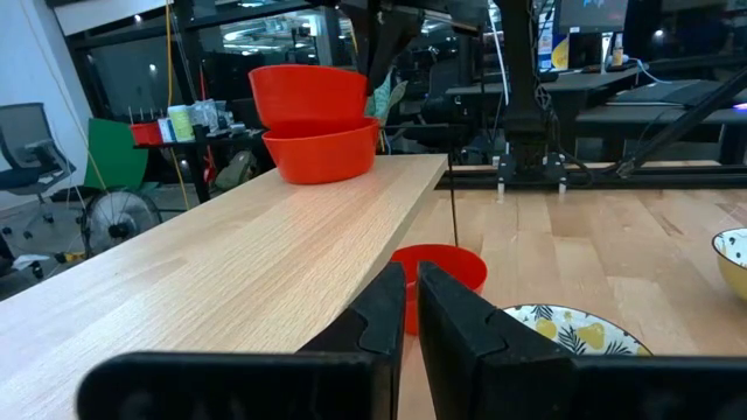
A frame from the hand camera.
**Where is the patterned bowl at column 585, row 333 left-right relative to the gripper fingers, and how far? No need to be exact.**
Right by 15 cm.

**Where is the red bowl at column 328, row 158 left-right relative to the gripper fingers, and how far? No need to be exact.**
Left by 6 cm.

**How far does the TCP still need to travel forward to reach the level of the red bowl at column 328, row 158? No need to be exact.**
Approximately 26 cm.

**What is the forward (approach-axis) distance from the jaw tips to the patterned bowl at column 585, row 333? No need to be exact.**
Approximately 14 cm.

**in gripper-cam coordinates, is the patterned bowl at column 585, row 333 an up move or a down move?**
Down.

